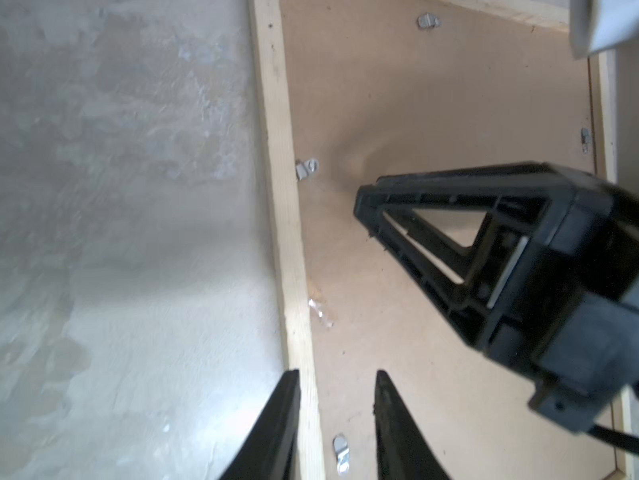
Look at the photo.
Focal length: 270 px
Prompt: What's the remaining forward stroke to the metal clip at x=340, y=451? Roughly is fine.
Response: 36 mm

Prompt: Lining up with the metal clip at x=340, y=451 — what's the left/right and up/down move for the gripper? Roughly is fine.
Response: Right 4 mm and down 113 mm

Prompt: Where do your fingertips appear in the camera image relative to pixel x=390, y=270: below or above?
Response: Below

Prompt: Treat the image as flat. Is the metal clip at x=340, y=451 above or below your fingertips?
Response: Below

